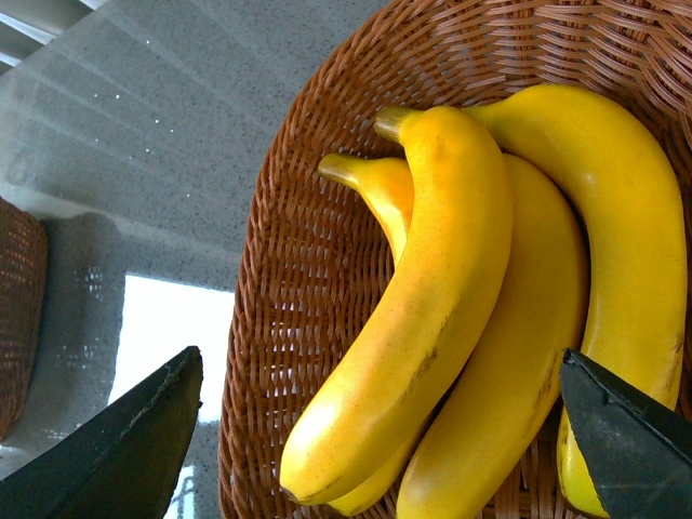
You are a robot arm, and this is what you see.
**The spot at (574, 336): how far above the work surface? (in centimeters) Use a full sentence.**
Relative to the work surface, the height of the spot at (574, 336) is 4.9 cm.

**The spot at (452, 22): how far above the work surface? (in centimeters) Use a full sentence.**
Measured up from the work surface, the spot at (452, 22) is at 5.5 cm.

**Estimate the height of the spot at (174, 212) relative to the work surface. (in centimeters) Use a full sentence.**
Measured up from the work surface, the spot at (174, 212) is at 0.0 cm.

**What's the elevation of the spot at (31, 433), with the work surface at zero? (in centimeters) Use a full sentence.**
Measured up from the work surface, the spot at (31, 433) is at 0.0 cm.

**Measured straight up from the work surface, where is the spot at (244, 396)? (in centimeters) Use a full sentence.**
Relative to the work surface, the height of the spot at (244, 396) is 6.1 cm.

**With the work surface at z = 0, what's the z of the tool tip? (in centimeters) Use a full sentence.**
The fingertips are 14.6 cm off the work surface.

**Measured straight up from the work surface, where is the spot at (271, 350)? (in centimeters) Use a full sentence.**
Relative to the work surface, the height of the spot at (271, 350) is 4.9 cm.

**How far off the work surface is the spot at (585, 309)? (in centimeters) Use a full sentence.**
The spot at (585, 309) is 4.8 cm above the work surface.

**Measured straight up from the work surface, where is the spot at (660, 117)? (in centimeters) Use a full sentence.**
Relative to the work surface, the height of the spot at (660, 117) is 3.7 cm.

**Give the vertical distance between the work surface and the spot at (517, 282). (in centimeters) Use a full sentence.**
Measured up from the work surface, the spot at (517, 282) is at 5.5 cm.

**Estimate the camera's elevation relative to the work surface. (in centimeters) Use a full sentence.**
The camera is 23.8 cm above the work surface.

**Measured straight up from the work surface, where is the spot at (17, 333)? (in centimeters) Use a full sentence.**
Relative to the work surface, the height of the spot at (17, 333) is 2.8 cm.

